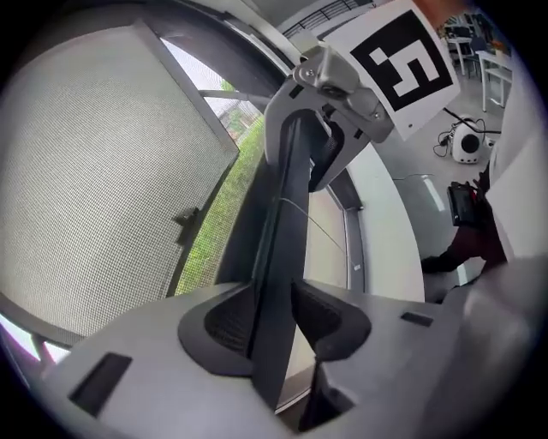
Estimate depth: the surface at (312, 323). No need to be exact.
68 mm
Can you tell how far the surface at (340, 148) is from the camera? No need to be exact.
116 mm
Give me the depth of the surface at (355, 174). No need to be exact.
902 mm
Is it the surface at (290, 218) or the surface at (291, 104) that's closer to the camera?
the surface at (291, 104)
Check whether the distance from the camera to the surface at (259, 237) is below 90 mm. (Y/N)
N
